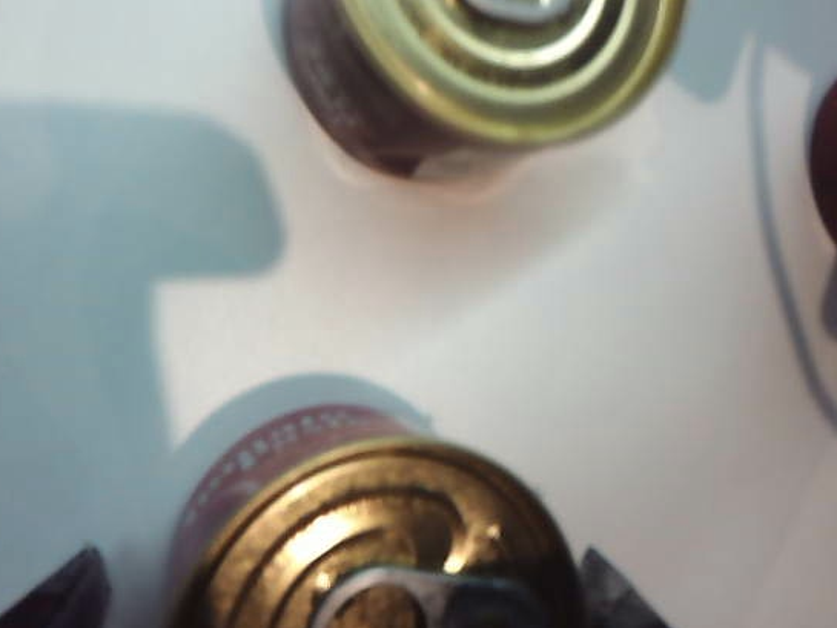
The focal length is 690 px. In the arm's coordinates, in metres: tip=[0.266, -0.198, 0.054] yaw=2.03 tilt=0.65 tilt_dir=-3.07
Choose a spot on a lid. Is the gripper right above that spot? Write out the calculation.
Lid: pixel (378, 570)
Where the gripper would land: (339, 574)
Gap right in the picture: about 0.003 m
Gap up in the picture: about 0.003 m
Picture right, in the arm's axes = (cos(yaw), sin(yaw)) = (cos(2.03), sin(2.03)) = (-0.443, 0.896)
Picture up, in the arm's axes = (-sin(yaw), cos(yaw)) = (-0.896, -0.443)
Move = gap right * picture right + gap up * picture up = 0.003 * (-0.443, 0.896) + 0.003 * (-0.896, -0.443) = (-0.004, 0.001) m
New position = tip + move = (0.266, -0.198) + (-0.004, 0.001) = (0.262, -0.197) m
Length of the move = sqrt((-0.004)^2 + 0.001^2) = 0.004 m
Lined up (within 0.02 m)? 0.004 < 0.02, so yes
